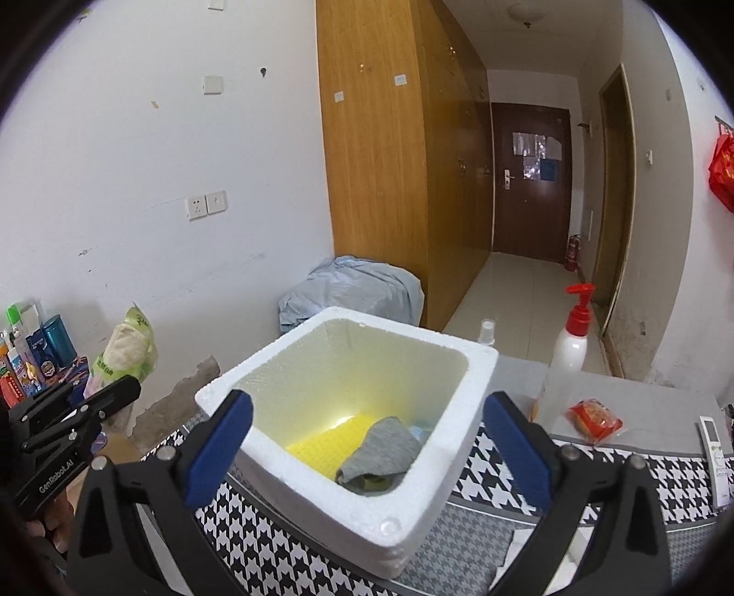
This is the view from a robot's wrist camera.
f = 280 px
Ranking the surface at 127,339 and the surface at 474,113 by depth, the farther comes out as the surface at 474,113.
The surface at 474,113 and the surface at 305,534 sit about 108 inches from each other.
The surface at 257,526 lies at roughly 9 inches from the camera.
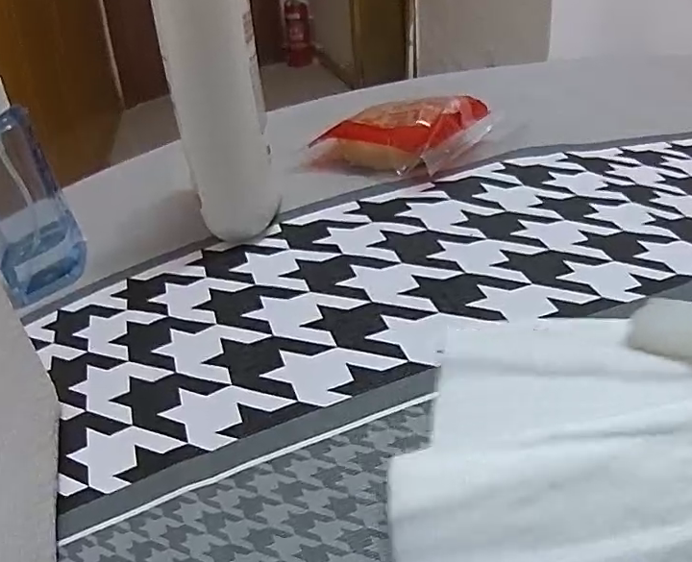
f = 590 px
Ranking the surface at 519,319 and the surface at 423,192 by depth, the farther comes out as the surface at 423,192.
The surface at 553,100 and the surface at 423,192 sit about 6 inches from each other.
The surface at 553,100 lies at roughly 14 inches from the camera.
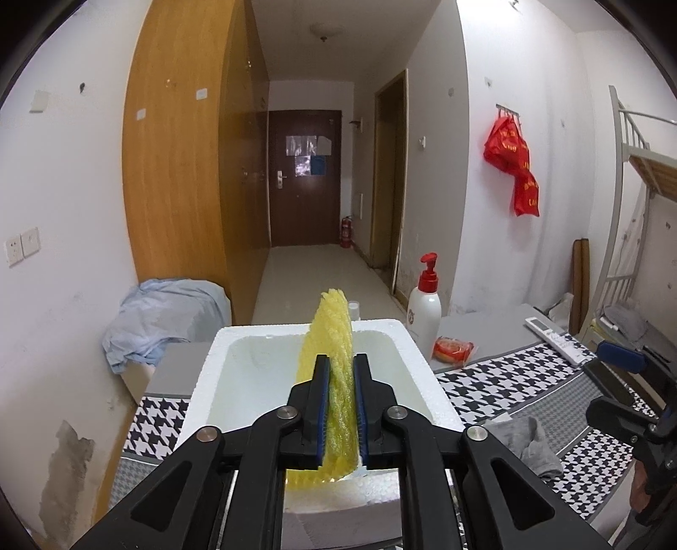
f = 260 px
Ranking the surface at 409,457 and the surface at 306,99 by depth, the farther comes out as the surface at 306,99.
The surface at 159,202 and the surface at 447,218 sit about 64 inches from each other.
The surface at 447,218 lies at roughly 56 inches from the camera.
